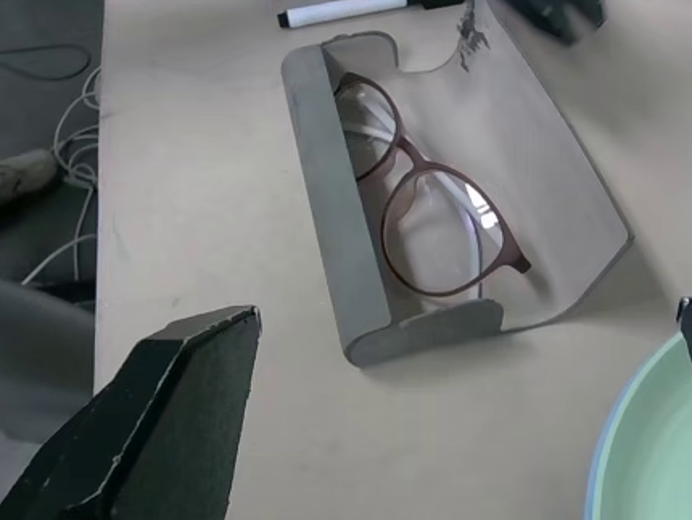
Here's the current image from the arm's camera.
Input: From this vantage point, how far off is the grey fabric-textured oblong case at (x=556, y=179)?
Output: 0.251m
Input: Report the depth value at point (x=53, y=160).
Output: 1.271m
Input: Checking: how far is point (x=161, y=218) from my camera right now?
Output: 0.267m
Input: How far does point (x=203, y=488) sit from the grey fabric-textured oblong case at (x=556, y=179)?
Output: 0.208m
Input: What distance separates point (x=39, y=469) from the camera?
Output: 0.066m
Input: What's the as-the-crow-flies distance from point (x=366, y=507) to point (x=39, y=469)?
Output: 0.151m
